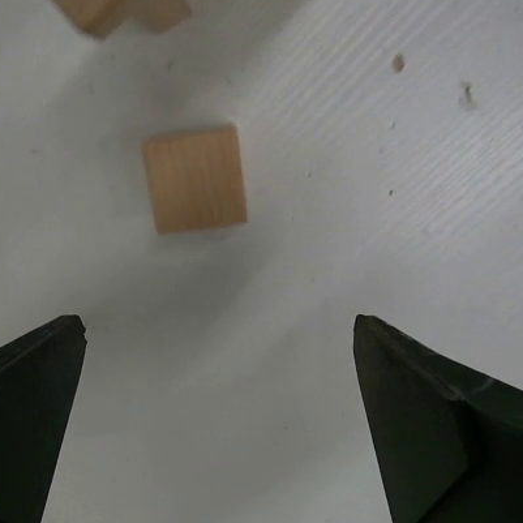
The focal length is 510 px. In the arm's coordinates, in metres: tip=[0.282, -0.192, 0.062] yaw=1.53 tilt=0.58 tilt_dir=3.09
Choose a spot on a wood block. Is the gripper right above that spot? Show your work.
Wood block: at (194, 168)
Where the gripper would land: (219, 272)
Error right in the image ≈ -0.006 m
Error up in the image ≈ 0.043 m
Image right, in the arm's axes = (cos(yaw), sin(yaw)) = (cos(1.53), sin(1.53)) = (0.041, 0.999)
Image up, in the arm's axes = (-sin(yaw), cos(yaw)) = (-0.999, 0.041)
Move = error right × image right + error up × image up = -0.006 × (0.041, 0.999) + 0.043 × (-0.999, 0.041) = (-0.043, -0.004) m
Goal = tip + move = (0.282, -0.192) + (-0.043, -0.004) = (0.239, -0.196) m
Distance to move = √((-0.043)² + (-0.004)²) = 0.043 m
Lined up (within 0.02 m)? 0.043 ≥ 0.02, so no
